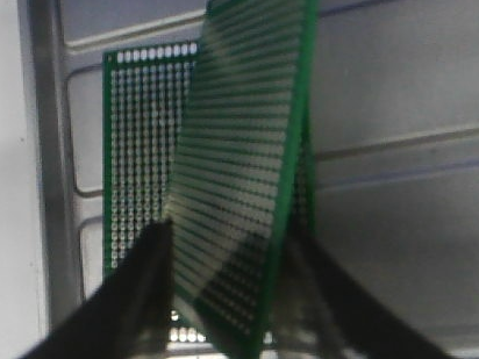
### In the picture, is moving to the grey metal tray at (449,86) from the centre a move away from or towards the left edge? Format: JSON
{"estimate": "away from"}

### Which direction, left or right, would you tug the grey metal tray at (449,86) to get it nearer the middle of the image? Format: JSON
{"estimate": "left"}

